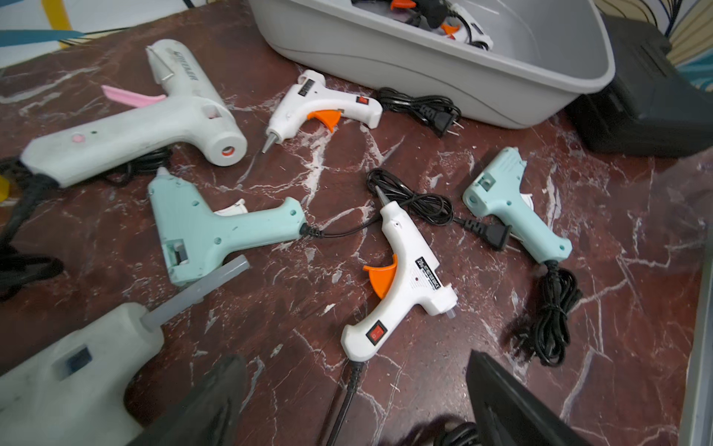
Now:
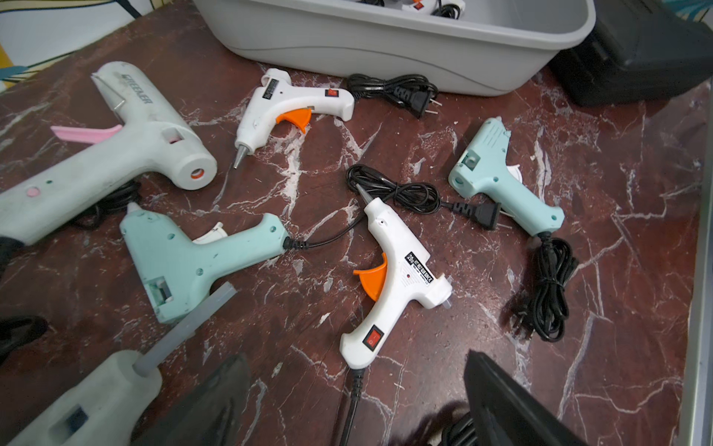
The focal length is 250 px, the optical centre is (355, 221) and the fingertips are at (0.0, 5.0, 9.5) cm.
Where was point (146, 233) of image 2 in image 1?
[173, 197]
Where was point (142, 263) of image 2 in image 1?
[164, 223]
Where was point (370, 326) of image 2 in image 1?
[374, 321]
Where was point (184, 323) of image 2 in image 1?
[195, 287]
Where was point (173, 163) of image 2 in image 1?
[208, 137]
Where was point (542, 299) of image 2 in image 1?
[544, 324]
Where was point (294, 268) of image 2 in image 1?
[306, 255]
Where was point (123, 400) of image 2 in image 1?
[127, 349]
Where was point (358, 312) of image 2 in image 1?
[362, 308]
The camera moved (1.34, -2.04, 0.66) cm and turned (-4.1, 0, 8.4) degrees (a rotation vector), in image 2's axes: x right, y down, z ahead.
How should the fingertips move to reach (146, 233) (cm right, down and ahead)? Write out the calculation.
In image 1: (173, 197)
Lens distortion: small, but non-square pixels can throw off triangulation
Estimated depth ≈ 20.2 cm
Right of the camera = (x − centre x) × depth ÷ focal length = (146 − 355) × 20.2 ÷ 250 = -16.9 cm
Down from the camera = (y − centre y) × depth ÷ focal length = (233 − 221) × 20.2 ÷ 250 = 1.0 cm
Offset = (right, down, depth) − fingertips = (-16.9, 1.0, 20.2) − (0.0, 5.0, 9.5) = (-16.9, -4.0, 10.7) cm
Between the fingers? no
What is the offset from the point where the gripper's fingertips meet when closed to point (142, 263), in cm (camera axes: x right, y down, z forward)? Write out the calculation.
In image 1: (164, 223)
Lens distortion: small, but non-square pixels can throw off triangulation
Estimated depth ≈ 19.5 cm
Right of the camera ≈ -16.7 cm
Down from the camera ≈ 3.0 cm
Offset = (right, down, depth) − fingertips = (-16.7, 3.0, 19.5) − (0.0, 5.0, 9.5) = (-16.7, -2.0, 10.0) cm
Between the fingers? no
